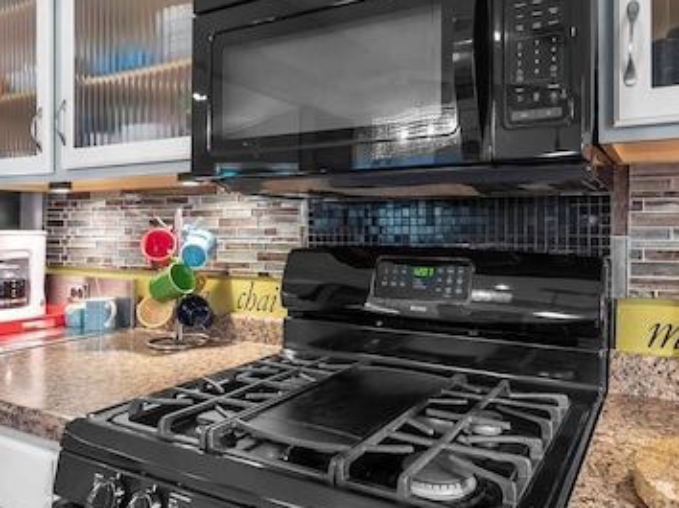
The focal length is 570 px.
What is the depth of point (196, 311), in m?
1.644
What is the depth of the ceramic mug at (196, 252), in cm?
169.3
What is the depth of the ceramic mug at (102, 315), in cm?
186.3
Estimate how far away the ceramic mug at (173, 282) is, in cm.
166.0
